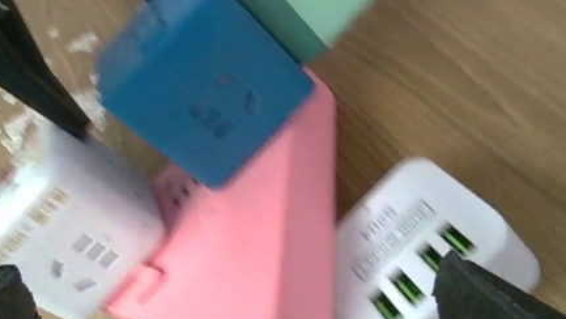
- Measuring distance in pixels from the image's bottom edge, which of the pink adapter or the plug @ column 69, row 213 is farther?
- The plug
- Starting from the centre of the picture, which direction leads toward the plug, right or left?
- Left
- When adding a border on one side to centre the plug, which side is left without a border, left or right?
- Right
